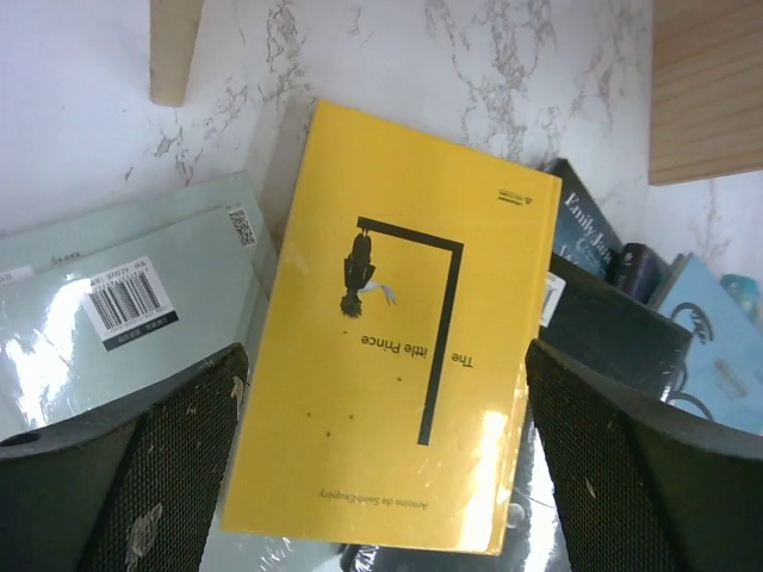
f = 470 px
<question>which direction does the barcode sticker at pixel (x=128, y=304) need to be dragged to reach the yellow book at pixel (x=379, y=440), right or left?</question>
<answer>right</answer>
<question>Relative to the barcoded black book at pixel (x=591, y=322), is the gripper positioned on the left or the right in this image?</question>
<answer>left</answer>
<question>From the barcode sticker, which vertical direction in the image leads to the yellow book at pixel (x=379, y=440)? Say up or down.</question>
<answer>down</answer>
